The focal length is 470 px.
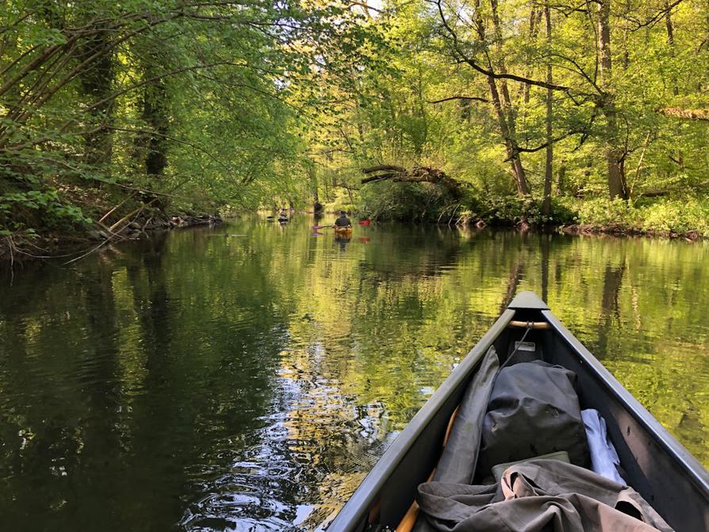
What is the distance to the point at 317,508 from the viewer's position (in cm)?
268

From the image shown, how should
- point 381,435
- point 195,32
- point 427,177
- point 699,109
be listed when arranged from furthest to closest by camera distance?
point 427,177, point 699,109, point 195,32, point 381,435

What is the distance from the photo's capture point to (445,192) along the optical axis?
28.0 meters

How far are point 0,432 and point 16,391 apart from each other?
0.81m

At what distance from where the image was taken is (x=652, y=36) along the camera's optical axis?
18844 millimetres

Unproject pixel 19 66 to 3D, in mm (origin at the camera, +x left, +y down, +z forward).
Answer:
(5589, -3333, 7879)

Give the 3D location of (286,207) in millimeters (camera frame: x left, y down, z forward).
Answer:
(7181, -6216, 50031)

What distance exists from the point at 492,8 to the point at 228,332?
18.9 meters

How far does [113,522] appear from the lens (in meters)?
2.56

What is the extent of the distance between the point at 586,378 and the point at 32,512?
3.37 m

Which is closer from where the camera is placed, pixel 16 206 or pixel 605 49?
pixel 16 206

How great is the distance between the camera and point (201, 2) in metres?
6.03

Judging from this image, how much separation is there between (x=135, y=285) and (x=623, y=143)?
53.2 ft

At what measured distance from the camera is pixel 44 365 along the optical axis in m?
4.80

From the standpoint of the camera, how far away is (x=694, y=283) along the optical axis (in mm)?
9281

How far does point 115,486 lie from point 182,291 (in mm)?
6054

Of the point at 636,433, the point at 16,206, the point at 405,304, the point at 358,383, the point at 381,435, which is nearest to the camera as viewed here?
the point at 636,433

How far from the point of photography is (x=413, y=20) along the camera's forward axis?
22078mm

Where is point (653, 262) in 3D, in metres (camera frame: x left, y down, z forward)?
(-7.81, -0.10, 12.36)

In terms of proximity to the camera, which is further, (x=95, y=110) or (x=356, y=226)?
(x=356, y=226)

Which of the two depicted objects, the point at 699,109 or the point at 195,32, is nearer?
the point at 195,32

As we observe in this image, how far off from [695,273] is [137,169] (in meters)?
13.4

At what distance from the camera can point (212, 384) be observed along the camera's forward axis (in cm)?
442
